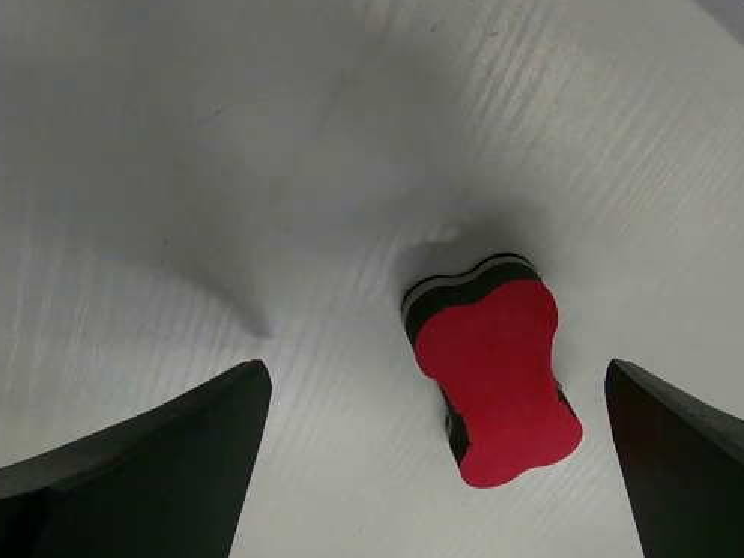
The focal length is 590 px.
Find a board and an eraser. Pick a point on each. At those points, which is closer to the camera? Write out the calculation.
Board: at (678, 312), depth ≈ 18.6 cm
Eraser: at (493, 372), depth ≈ 15.9 cm
Compare the depths: 15.9 < 18.6
Closer to the camera: eraser
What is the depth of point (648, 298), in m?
0.180
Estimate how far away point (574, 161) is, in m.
0.149
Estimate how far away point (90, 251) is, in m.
0.134
